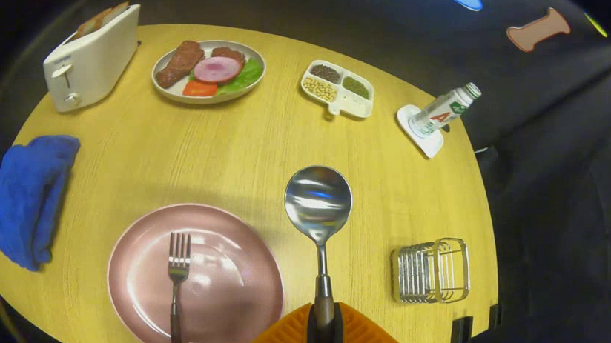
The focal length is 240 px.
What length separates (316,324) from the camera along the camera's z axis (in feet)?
0.336

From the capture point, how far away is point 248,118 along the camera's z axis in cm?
37.6

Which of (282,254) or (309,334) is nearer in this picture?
(309,334)

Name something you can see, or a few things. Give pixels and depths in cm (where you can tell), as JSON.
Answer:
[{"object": "fork", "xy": [176, 284], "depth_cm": 21.1}, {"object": "spoon", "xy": [318, 207], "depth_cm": 14.9}, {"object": "blue cloth", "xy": [30, 195]}, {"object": "white coaster", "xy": [429, 145], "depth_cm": 52.2}, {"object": "wire cutlery holder", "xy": [431, 271]}, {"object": "white toaster", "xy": [90, 58]}]

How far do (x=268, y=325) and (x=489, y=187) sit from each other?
0.965 metres

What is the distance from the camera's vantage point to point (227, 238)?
0.845ft

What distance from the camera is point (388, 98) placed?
22.43 inches

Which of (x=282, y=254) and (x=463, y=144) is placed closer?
(x=282, y=254)

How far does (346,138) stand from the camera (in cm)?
43.0

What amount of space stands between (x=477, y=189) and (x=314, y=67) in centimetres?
54.5

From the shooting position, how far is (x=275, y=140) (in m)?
0.371

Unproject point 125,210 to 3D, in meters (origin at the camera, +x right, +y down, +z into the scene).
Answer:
(-0.225, 0.041, 0.239)

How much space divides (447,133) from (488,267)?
1.429 feet

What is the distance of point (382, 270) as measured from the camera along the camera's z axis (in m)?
0.320

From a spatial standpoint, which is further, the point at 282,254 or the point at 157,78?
the point at 157,78

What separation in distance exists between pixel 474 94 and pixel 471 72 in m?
0.312

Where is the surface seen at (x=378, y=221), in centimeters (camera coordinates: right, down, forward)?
(11.5, 8.8, 36.3)

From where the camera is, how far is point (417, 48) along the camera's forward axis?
53.5 centimetres
